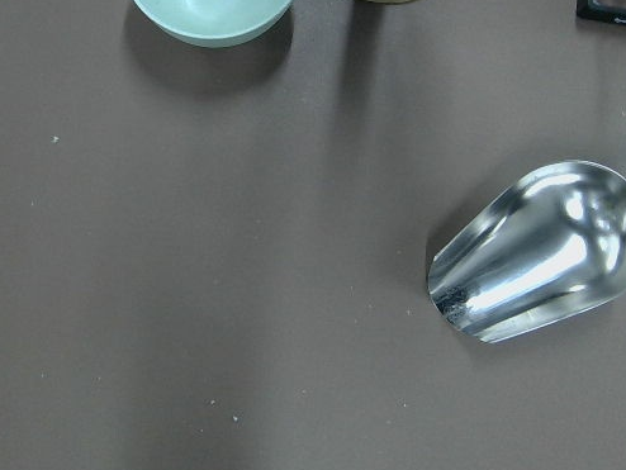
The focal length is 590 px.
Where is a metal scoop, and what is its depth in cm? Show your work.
Pixel: (545, 252)
Endpoints: (524, 176), (575, 315)
Span in pixels = √((575 − 524)² + (315 − 176)²) = 148 px
Actual span ≈ 9.7 cm
Depth = focal length × actual span ÷ span in pixels = 590 × 9.7 ÷ 148 = 38.7 cm
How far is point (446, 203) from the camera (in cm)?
43.8
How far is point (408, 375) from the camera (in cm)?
41.2
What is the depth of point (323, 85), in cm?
46.0
